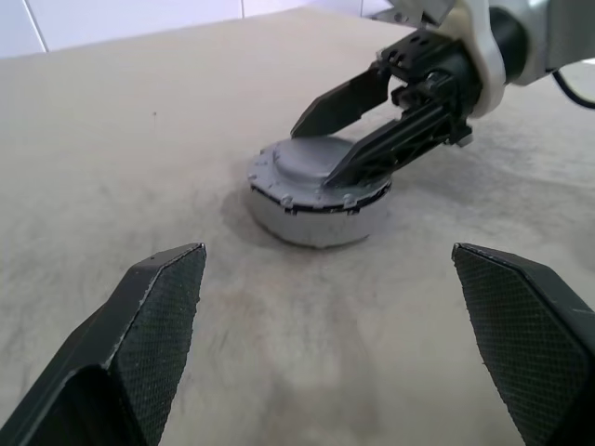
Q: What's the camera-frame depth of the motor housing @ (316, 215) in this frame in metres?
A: around 0.199 m
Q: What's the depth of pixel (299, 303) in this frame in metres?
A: around 0.189 m
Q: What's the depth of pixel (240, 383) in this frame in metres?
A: around 0.156 m
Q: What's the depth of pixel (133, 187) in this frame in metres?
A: around 0.269 m
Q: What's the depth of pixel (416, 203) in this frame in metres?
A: around 0.254 m
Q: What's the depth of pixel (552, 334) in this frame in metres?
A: around 0.063 m
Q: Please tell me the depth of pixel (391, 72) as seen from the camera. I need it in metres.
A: around 0.214 m
